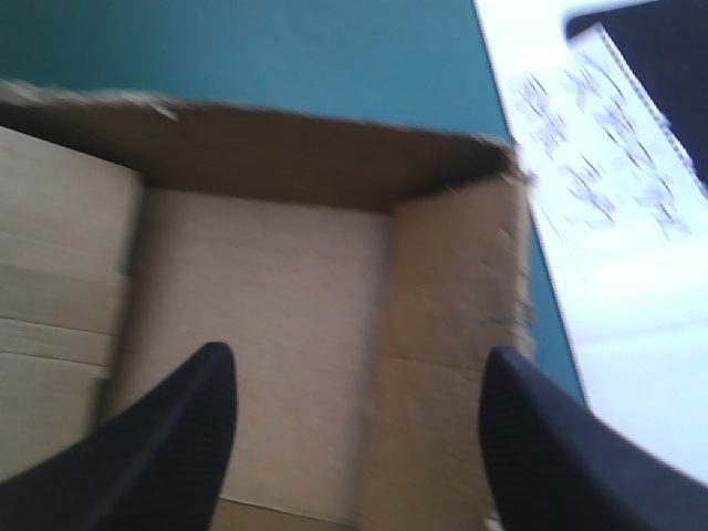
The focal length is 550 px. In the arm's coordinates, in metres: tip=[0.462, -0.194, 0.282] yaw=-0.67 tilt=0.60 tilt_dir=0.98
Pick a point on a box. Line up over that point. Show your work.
Box: at (350, 253)
Where the gripper would land: (369, 375)
Gap right in the picture ~ -0.012 m
Gap up in the picture ~ 0.066 m
Picture right, in the arm's axes = (cos(yaw), sin(yaw)) = (cos(-0.67), sin(-0.67)) = (0.784, -0.621)
Picture up, in the arm's axes = (-sin(yaw), cos(yaw)) = (0.621, 0.784)
Move = gap right * picture right + gap up * picture up = -0.012 * (0.784, -0.621) + 0.066 * (0.621, 0.784) = (0.032, 0.059) m
Target = tip + move = (0.462, -0.194) + (0.032, 0.059) = (0.494, -0.135) m
Length of the move = sqrt(0.032**2 + 0.059**2) = 0.067 m
Lined up before the move (within 0.02 m)? 0.067 >= 0.02, so no
